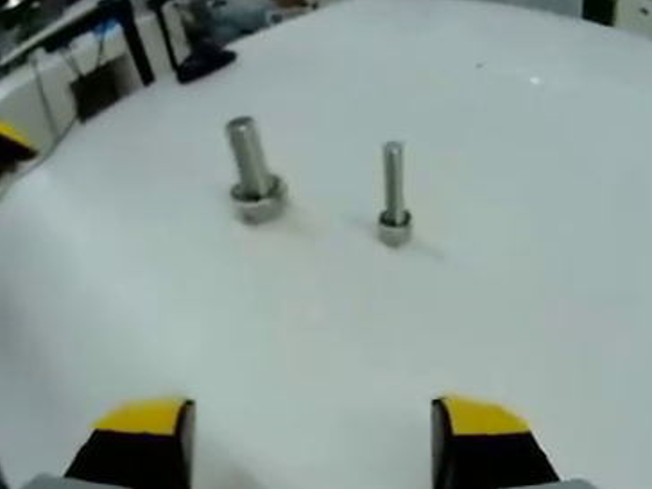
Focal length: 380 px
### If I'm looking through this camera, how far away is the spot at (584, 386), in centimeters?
13.8 cm.

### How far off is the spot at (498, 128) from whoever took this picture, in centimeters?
30.4 cm.

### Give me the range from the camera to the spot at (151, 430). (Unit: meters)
0.081 m.

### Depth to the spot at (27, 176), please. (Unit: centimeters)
39.6 cm.

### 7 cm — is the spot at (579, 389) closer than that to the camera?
No.

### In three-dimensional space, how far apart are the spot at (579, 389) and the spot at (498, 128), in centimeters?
24.0 cm.

